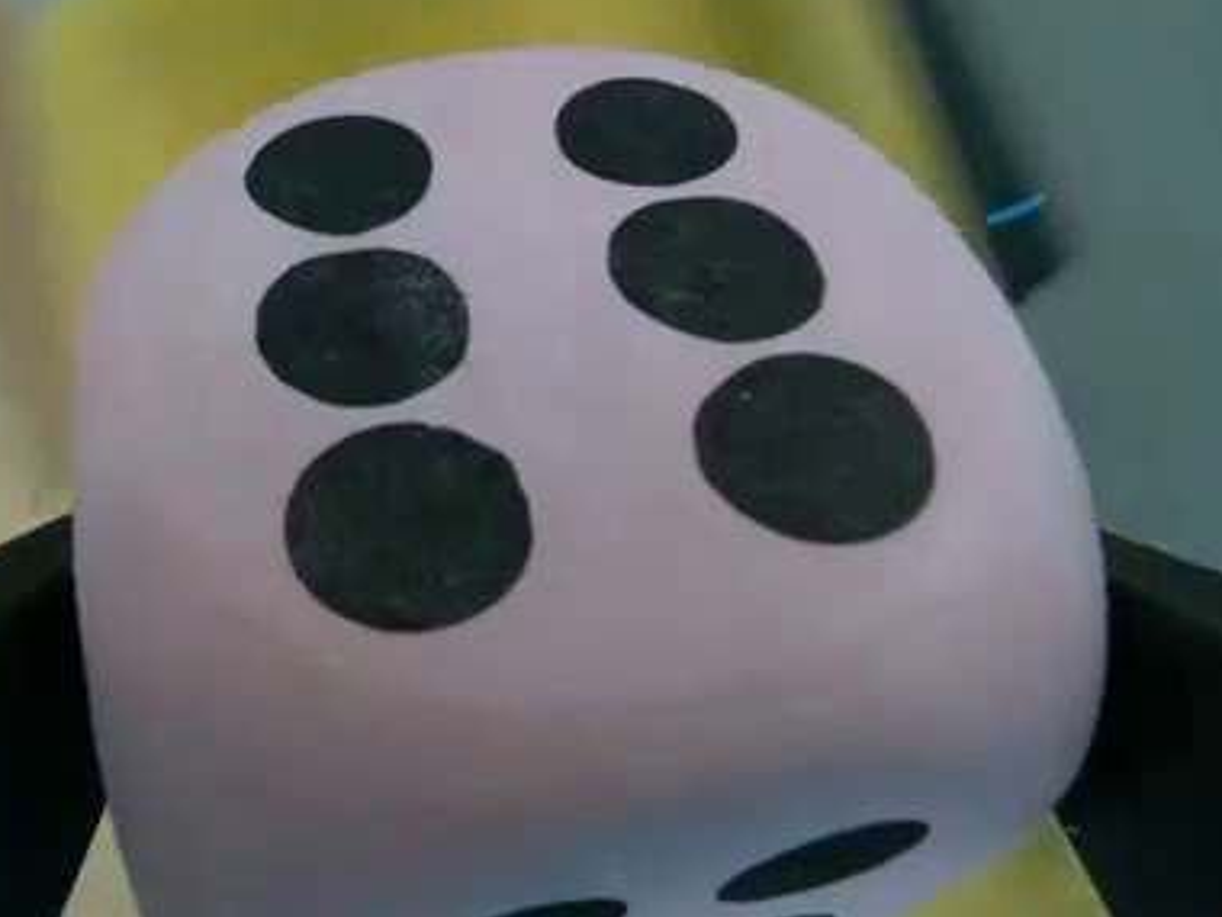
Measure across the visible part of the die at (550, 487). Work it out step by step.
Actual span: about 7.7 cm
Edge pixels: (78, 487), (1085, 487)
Span in the image = 1085 - 78 = 1007 px
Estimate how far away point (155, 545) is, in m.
0.07
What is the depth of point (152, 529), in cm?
7.5
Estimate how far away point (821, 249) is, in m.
0.09
